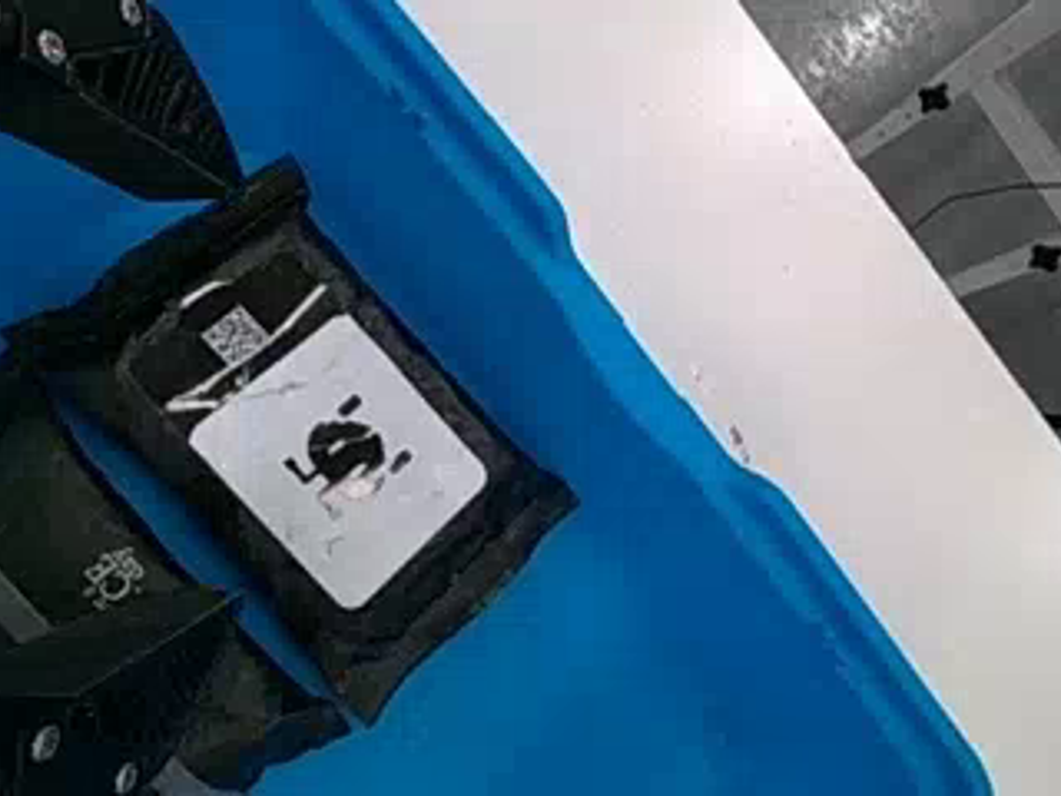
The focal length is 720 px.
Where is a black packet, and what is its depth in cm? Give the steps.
Pixel: (243, 359)
Edge pixels: (143, 244), (483, 607)
Size in pixels = sqrt((483 - 143)^2 + (607 - 244)^2) = 497 px
Actual size ≈ 14.2 cm
Distance from the camera = focal length * actual size / size in pixels = 720 * 14.2 / 497 = 20.6 cm
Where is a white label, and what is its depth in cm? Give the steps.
Pixel: (329, 446)
Edge pixels: (263, 375), (422, 544)
Size in pixels = sqrt((422 - 263)^2 + (544 - 375)^2) = 232 px
Actual size ≈ 6.6 cm
Distance from the camera = focal length * actual size / size in pixels = 720 * 6.6 / 232 = 20.5 cm
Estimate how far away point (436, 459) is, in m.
0.212
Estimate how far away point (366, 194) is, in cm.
21.5
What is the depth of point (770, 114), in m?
0.309
